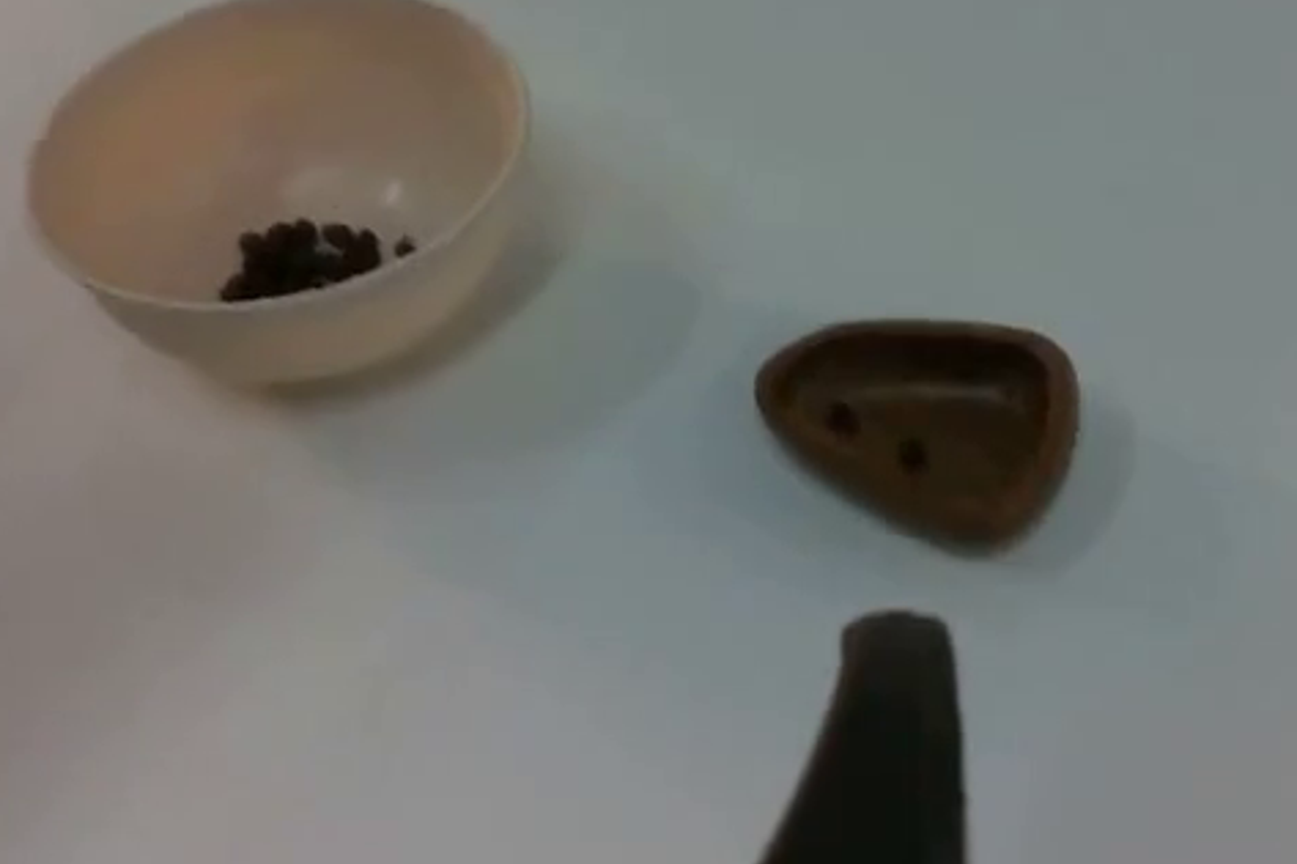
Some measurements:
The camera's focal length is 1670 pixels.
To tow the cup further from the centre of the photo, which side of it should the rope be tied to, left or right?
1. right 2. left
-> 1.
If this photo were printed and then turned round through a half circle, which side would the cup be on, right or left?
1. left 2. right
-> 1.
